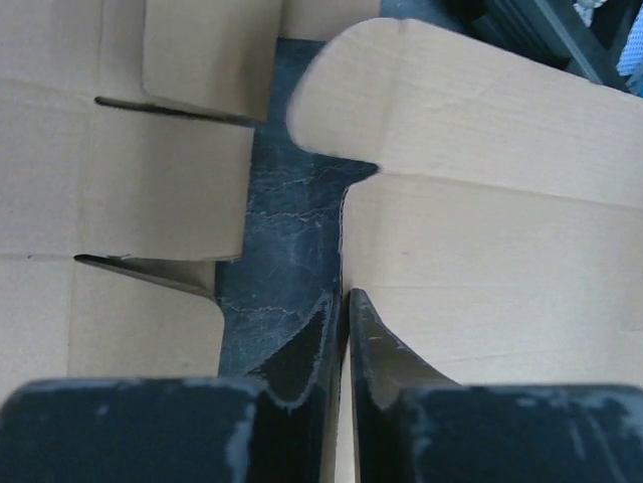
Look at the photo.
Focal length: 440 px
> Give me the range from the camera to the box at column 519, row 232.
Approximately 207 millimeters.
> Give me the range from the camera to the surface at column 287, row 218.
Approximately 222 millimeters.
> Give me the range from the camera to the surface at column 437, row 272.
Approximately 198 millimeters.
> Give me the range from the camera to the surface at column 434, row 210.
Approximately 193 millimeters.
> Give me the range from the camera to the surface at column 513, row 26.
Approximately 208 millimeters.
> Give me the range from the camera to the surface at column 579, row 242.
Approximately 221 millimeters.
